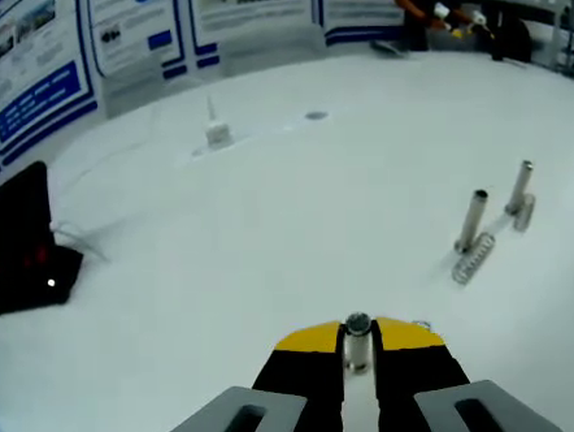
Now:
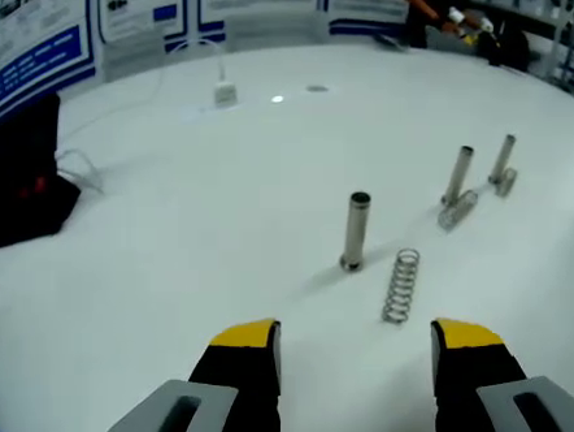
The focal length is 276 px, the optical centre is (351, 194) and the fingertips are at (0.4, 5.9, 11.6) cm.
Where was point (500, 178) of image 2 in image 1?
[519, 207]
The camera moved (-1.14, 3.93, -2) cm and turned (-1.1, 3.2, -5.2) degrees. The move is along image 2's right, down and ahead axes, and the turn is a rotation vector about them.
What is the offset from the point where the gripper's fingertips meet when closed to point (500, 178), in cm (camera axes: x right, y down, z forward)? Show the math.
In image 1: (519, 207)
Lens distortion: too large to triangulate
Depth: about 27.9 cm
Right of the camera: about 16.9 cm
Down from the camera: about -1.7 cm
Offset = (right, down, depth) - fingertips = (16.9, -1.7, 27.9) - (0.4, 5.9, 11.6) = (16.5, -7.6, 16.3) cm
Between the fingers? no
